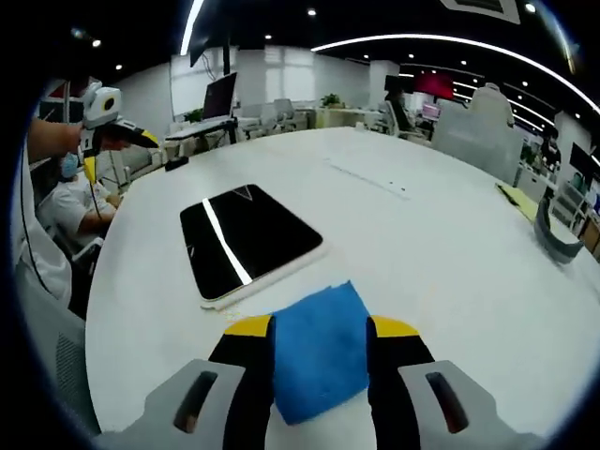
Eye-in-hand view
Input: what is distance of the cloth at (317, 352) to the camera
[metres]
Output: 0.128 m
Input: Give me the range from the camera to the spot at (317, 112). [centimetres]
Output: 362.4 cm
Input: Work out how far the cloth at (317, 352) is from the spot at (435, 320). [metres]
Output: 0.116 m
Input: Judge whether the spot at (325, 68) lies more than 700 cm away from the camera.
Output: no
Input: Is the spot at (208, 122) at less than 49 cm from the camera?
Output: no
